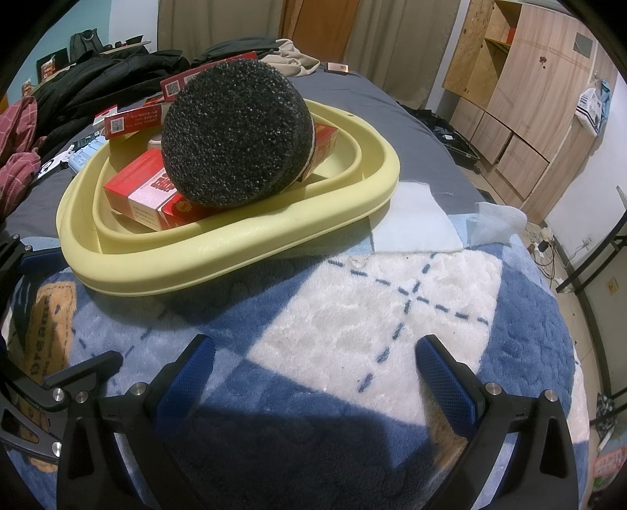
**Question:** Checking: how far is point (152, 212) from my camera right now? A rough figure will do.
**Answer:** Somewhere near 10 centimetres.

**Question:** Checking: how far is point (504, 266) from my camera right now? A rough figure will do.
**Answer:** Somewhere near 15 centimetres.

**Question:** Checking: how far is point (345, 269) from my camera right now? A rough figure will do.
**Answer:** Somewhere near 14 centimetres.

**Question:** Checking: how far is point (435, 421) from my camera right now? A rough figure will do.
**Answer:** Somewhere near 9 centimetres.

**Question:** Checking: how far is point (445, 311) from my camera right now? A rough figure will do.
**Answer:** Somewhere near 13 centimetres.

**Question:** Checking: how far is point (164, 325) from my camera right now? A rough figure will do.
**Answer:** Somewhere near 11 centimetres.

